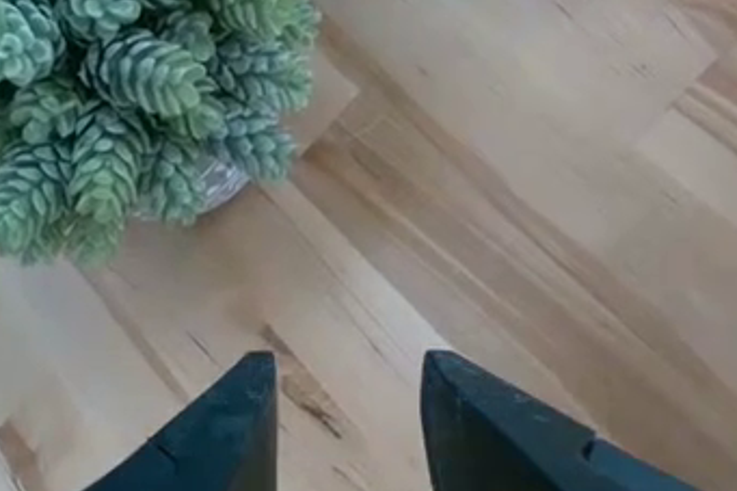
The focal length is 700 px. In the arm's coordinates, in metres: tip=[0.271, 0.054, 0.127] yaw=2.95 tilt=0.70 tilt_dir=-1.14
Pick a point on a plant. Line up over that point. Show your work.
Plant: pixel (74, 20)
Spot straight below the gripper: (510, 389)
Gap right in the image ≈ -0.079 m
Gap up in the image ≈ 0.088 m
Image right, in the arm's axes = (cos(yaw), sin(yaw)) = (cos(2.95), sin(2.95)) = (-0.982, 0.190)
Image up, in the arm's axes = (-sin(yaw), cos(yaw)) = (-0.190, -0.982)
Move = gap right × image right + gap up × image up = -0.079 × (-0.982, 0.190) + 0.088 × (-0.190, -0.982) = (0.061, -0.101) m
Goal = tip + move = (0.271, 0.054) + (0.061, -0.101) = (0.332, -0.047) m
Distance to move = √(0.061² + (-0.101)²) = 0.118 m
Lined up before moving (within 0.02 m)? 0.118 ≥ 0.02, so no
